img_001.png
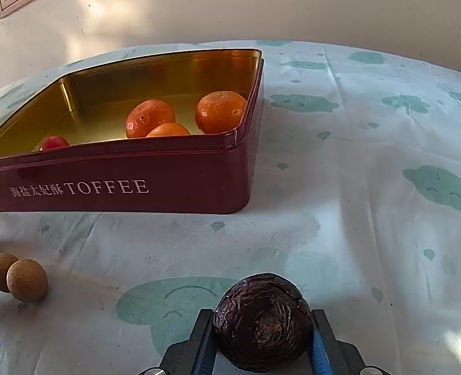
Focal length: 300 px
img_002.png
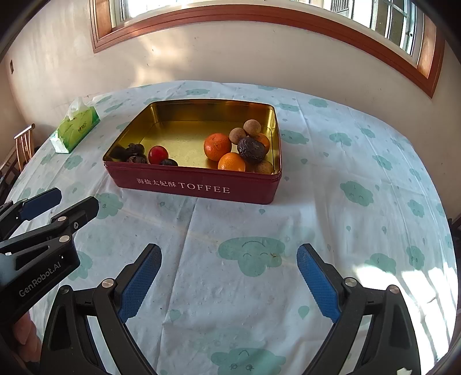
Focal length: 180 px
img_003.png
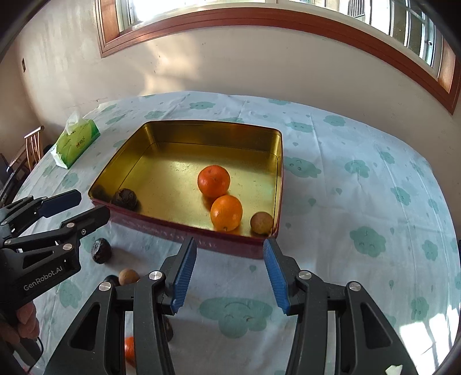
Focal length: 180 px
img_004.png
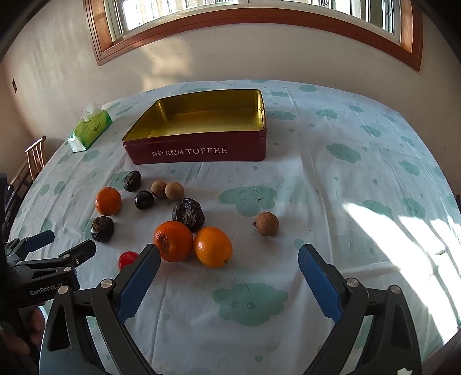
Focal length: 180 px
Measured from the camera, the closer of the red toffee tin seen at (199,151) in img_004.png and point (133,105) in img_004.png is the red toffee tin seen at (199,151) in img_004.png.
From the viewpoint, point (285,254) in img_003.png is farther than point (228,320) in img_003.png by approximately 0.039 m.
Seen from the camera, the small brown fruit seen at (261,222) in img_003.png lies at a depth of 0.185 m.
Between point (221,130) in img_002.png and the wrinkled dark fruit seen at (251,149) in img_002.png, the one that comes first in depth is the wrinkled dark fruit seen at (251,149) in img_002.png.
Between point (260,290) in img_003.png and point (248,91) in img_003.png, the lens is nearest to point (260,290) in img_003.png.
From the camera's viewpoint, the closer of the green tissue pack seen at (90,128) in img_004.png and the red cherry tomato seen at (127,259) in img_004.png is the red cherry tomato.
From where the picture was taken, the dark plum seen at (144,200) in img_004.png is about 0.210 m away.
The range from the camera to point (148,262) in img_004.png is 0.092 m.
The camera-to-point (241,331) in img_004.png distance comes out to 0.128 m.
